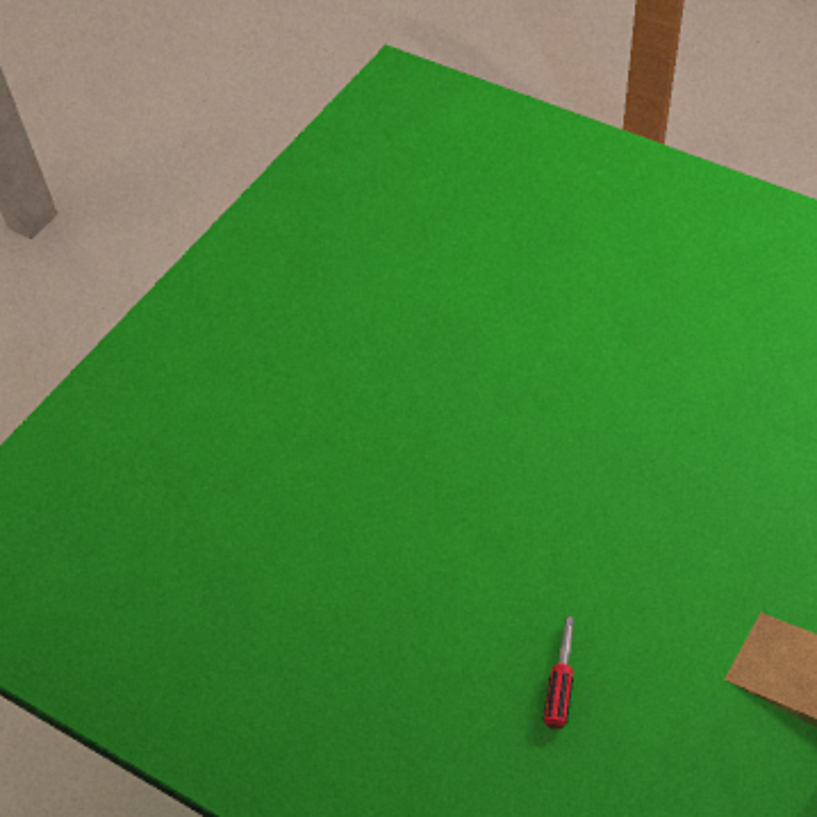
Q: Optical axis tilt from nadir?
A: 37 degrees
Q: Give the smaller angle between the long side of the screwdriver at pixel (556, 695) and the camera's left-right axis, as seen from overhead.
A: 78 degrees
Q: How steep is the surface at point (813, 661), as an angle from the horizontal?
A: 10 degrees
